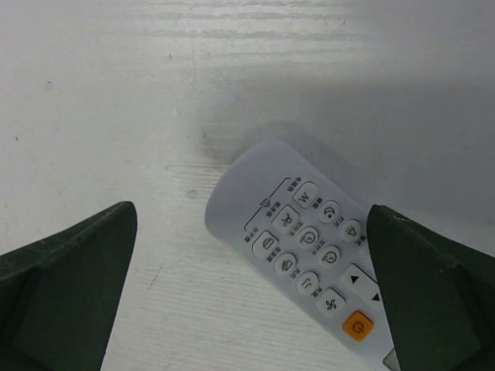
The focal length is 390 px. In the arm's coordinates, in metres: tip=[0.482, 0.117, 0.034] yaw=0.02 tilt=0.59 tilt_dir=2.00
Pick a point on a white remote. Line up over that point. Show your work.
White remote: pixel (287, 219)
Going straight down, the gripper lands at: (250, 212)
Error right in the picture ≈ 0.014 m
Error up in the picture ≈ -0.001 m
Picture right, in the arm's axes = (cos(yaw), sin(yaw)) = (cos(0.02), sin(0.02)) = (1.000, 0.020)
Picture up, in the arm's axes = (-sin(yaw), cos(yaw)) = (-0.020, 1.000)
Move = error right × picture right + error up × picture up = 0.014 × (1.000, 0.020) + (-0.001) × (-0.020, 1.000) = (0.014, -0.001) m
New position = tip + move = (0.482, 0.117) + (0.014, -0.001) = (0.496, 0.116) m
Distance to move = √(0.014² + (-0.001)²) = 0.014 m
Lined up before moving (within 0.02 m)? 0.014 < 0.02, so yes
